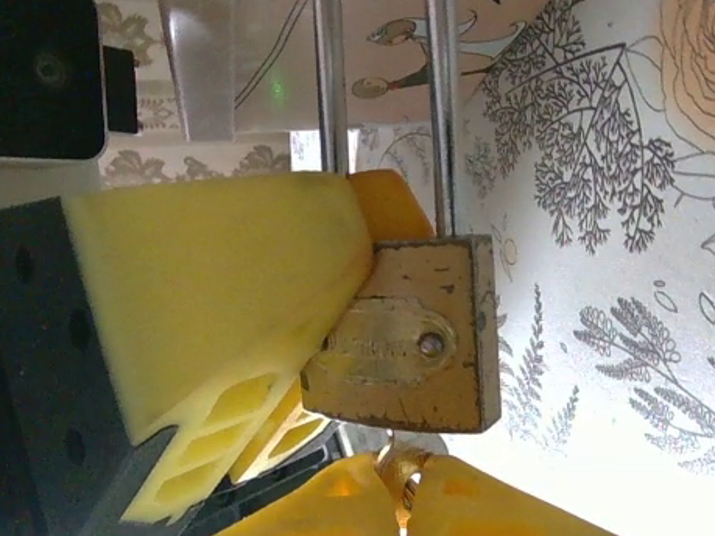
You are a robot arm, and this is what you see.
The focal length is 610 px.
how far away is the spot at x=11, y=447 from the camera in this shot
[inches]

4.1 in from the camera.

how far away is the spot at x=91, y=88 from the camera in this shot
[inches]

5.8 in from the camera.

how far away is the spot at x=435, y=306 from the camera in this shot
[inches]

3.1 in from the camera.

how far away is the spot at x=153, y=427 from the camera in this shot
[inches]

3.0 in from the camera.

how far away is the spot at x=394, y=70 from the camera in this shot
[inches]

6.1 in from the camera.

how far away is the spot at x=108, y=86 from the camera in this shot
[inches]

6.1 in from the camera.

